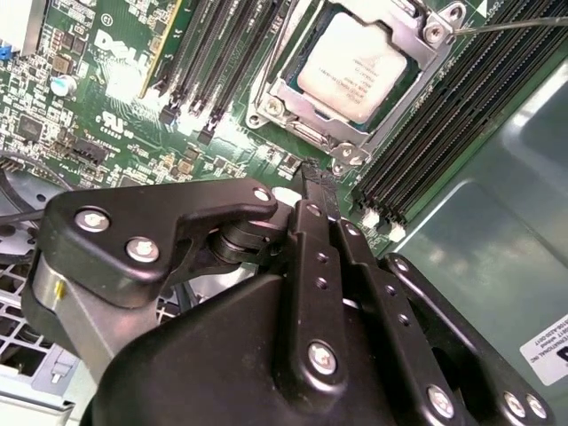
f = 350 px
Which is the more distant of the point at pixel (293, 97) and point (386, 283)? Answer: The point at pixel (293, 97)
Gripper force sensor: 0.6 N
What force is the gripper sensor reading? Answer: The gripper force sensor reads 0.6 N.
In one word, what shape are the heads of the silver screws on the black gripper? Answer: Round
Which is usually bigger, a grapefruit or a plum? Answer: A grapefruit is usually bigger than a plum.
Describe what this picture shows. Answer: A black robotic gripper is held over a green computer circuit board with a processor in its socket and rows of dark memory slots.
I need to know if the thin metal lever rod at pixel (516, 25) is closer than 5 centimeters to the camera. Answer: No
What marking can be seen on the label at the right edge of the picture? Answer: The white label has dark printed text on it.
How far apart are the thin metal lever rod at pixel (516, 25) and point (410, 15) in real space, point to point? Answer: Roughly 5 centimeters
